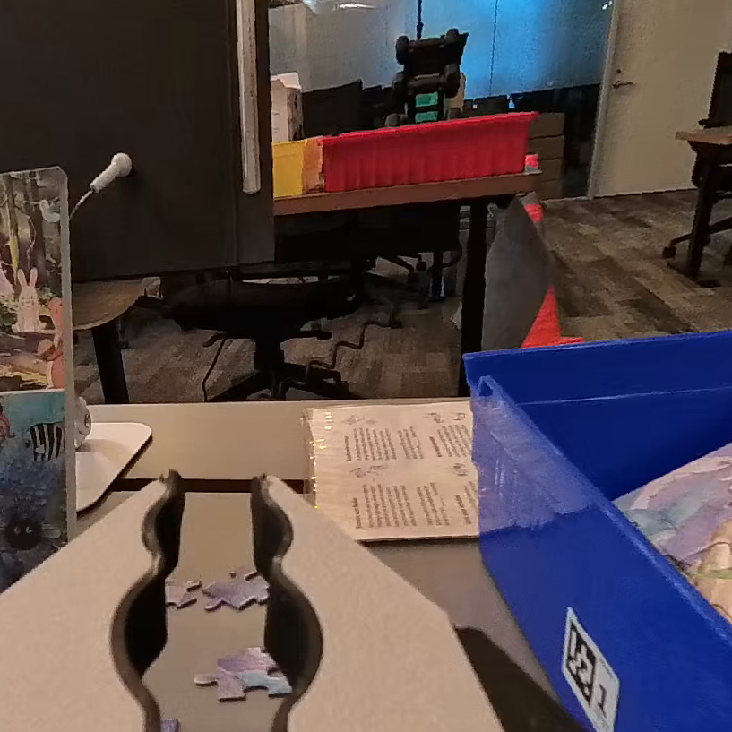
Is the printed leaflet located at 393,477 more than 0.3 metres from where the picture was taken?
Options: No | Yes
Yes
Give the depth of the spot at 387,227 relative to the camera.
Options: 1.807 metres | 0.874 metres
1.807 metres
Depth to the blue bin located at 710,710, please.
Options: 0.086 metres | 0.167 metres | 0.634 metres | 0.325 metres
0.167 metres
Estimate the distance that separates the blue bin located at 710,710 and the printed leaflet located at 393,477.
Options: 0.554 metres | 0.991 metres | 0.310 metres | 1.772 metres
0.310 metres
Which one's nearer, the spot at 177,355 or the spot at 47,431?
Options: the spot at 47,431 | the spot at 177,355
the spot at 47,431
Depth of the spot at 317,624 from the viewer?
Options: 0.012 metres | 0.024 metres | 0.046 metres | 0.090 metres
0.090 metres
What's the distance from my viewpoint to the spot at 452,632?
Options: 0.144 metres | 0.091 metres
0.091 metres
